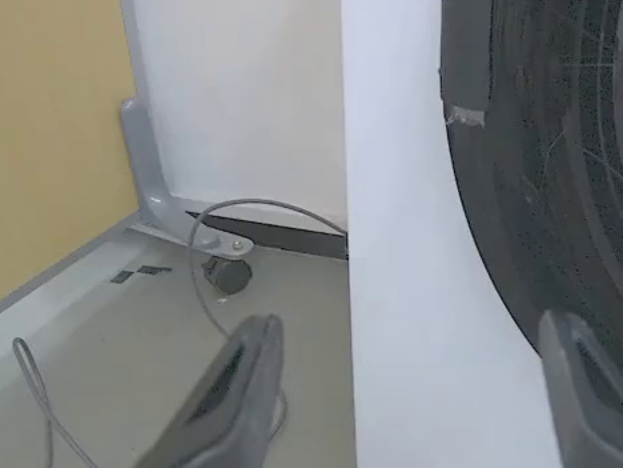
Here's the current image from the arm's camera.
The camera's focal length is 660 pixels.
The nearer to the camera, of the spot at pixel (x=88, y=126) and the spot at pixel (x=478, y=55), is the spot at pixel (x=478, y=55).
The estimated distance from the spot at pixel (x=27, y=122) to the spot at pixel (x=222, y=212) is 32.8 centimeters.
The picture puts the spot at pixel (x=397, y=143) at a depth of 34.0 centimeters.
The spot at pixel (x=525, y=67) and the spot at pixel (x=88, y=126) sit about 79.9 centimeters from each other.
